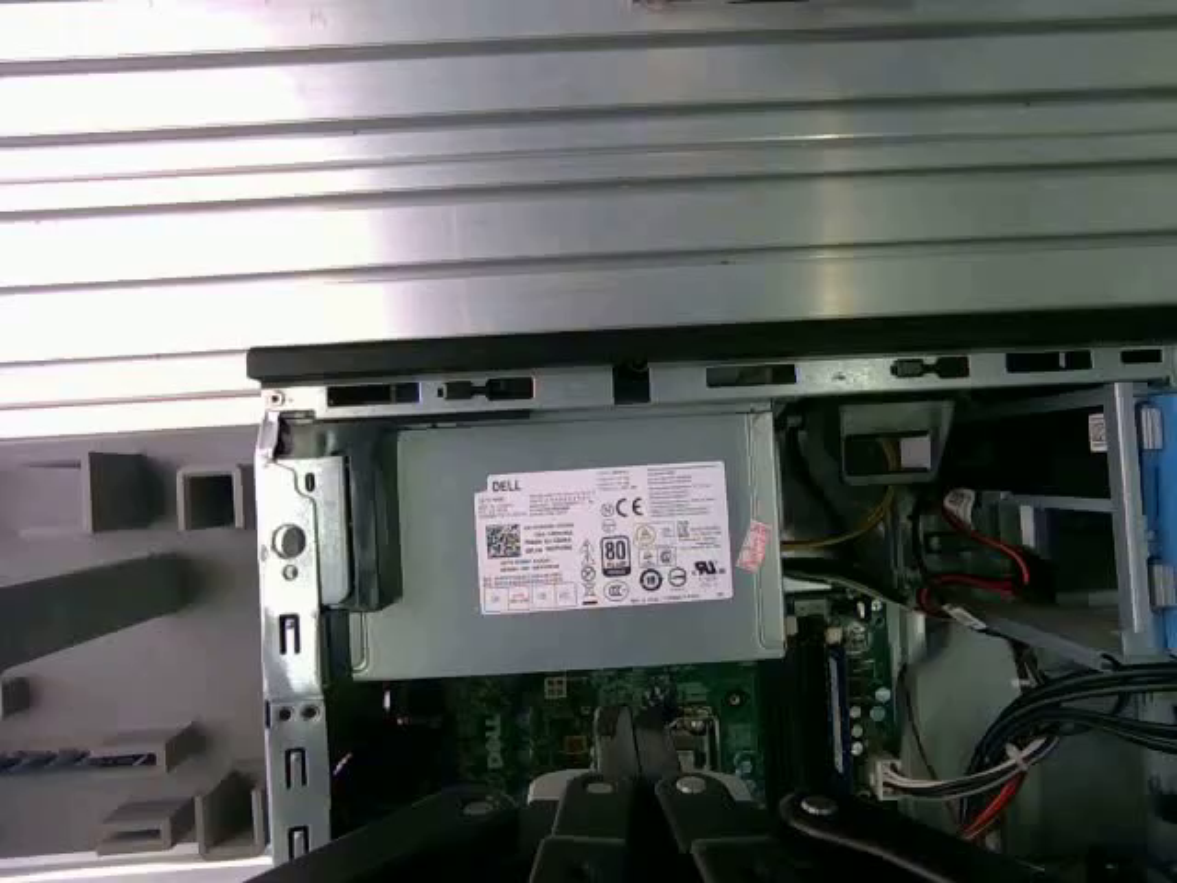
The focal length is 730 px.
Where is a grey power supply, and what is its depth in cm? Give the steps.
Position in the image: (585, 541)
Opposite edges: (401, 551), (779, 530)
Size in the image = sqrt((779 - 401)**2 + (551 - 530)**2) = 379 px
True size ~ 11.6 cm
Distance = focal length * true size / size in the image = 730 * 11.6 / 379 = 22.3 cm
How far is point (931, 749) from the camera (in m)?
0.381
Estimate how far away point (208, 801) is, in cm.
33.3
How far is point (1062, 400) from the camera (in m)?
0.254
